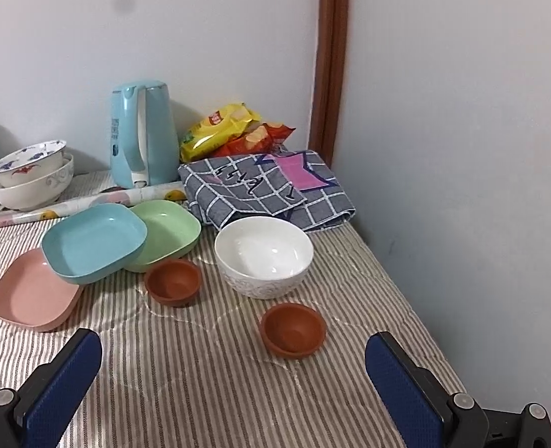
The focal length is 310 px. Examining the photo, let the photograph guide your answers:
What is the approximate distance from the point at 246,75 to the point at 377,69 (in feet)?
0.969

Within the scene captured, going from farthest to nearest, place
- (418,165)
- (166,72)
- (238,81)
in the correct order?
(238,81), (166,72), (418,165)

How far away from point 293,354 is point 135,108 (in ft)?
1.389

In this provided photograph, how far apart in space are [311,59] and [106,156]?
0.545m

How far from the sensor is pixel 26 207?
0.441 meters

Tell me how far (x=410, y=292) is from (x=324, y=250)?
0.233 meters

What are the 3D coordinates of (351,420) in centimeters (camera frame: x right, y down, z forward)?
(8.3, 19.4, 26.2)

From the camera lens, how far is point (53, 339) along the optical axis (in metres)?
0.281

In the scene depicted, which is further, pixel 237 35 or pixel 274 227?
pixel 237 35

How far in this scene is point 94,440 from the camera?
0.202 meters

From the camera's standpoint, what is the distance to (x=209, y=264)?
1.385ft

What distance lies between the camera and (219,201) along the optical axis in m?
0.444

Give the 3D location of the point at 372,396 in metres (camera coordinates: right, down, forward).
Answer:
(0.110, 0.181, 0.284)

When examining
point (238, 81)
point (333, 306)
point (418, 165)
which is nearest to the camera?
point (333, 306)

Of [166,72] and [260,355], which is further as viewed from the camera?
[166,72]

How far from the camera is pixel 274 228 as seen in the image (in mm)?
426

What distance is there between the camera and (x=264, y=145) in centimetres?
55.1

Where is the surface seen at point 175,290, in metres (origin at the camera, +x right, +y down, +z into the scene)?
(-0.123, 0.082, 0.365)

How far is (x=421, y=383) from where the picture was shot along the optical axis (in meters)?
0.075

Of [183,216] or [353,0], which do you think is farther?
[353,0]

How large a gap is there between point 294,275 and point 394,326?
0.510 feet

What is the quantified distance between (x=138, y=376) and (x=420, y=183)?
0.523m

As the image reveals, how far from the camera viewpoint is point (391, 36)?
0.488 metres
